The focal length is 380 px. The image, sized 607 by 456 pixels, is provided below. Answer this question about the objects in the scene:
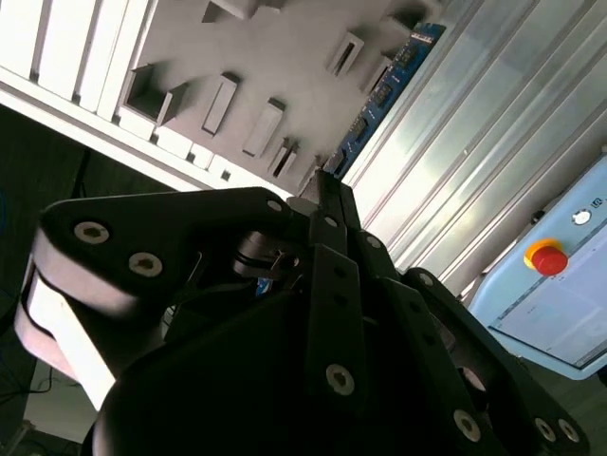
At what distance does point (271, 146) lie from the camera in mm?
368

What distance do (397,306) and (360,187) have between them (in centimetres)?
30.8

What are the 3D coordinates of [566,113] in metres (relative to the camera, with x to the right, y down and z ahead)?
(0.249, -0.105, 0.350)

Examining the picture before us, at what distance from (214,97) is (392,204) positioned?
20.9 cm

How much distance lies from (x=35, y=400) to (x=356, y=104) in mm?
2123

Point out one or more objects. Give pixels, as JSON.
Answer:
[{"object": "ram", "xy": [389, 81]}]

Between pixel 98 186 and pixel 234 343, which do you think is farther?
pixel 98 186

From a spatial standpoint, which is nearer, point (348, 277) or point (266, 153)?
point (348, 277)

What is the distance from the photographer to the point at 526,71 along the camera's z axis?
1.094 ft

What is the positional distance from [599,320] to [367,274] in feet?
1.561

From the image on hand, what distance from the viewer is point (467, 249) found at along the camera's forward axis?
1.402ft

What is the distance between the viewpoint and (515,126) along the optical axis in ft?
1.174

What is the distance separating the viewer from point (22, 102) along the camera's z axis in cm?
36.2

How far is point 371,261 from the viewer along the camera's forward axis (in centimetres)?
11.9

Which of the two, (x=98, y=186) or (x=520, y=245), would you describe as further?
(x=98, y=186)

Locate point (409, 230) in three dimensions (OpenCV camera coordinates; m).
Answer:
(0.119, 0.006, 0.419)

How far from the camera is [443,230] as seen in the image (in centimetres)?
41.7

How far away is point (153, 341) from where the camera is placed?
2.86 inches
